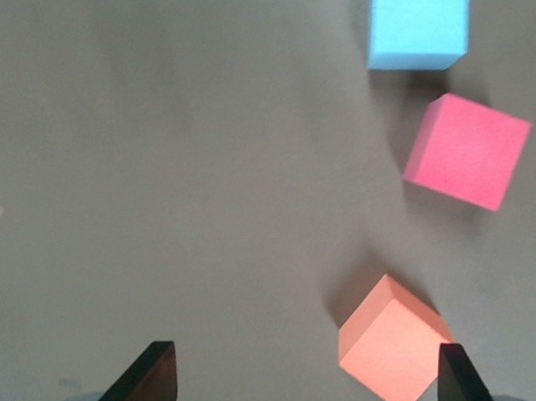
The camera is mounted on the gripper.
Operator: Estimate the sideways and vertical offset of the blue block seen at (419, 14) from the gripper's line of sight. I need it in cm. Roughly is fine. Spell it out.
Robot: Six centimetres to the right / seventeen centimetres up.
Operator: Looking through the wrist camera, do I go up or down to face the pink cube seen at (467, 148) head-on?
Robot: Up.
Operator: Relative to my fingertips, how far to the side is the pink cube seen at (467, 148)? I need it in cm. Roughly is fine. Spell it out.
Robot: Ten centimetres to the right.
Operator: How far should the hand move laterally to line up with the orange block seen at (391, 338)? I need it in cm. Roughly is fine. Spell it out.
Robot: Five centimetres to the right.
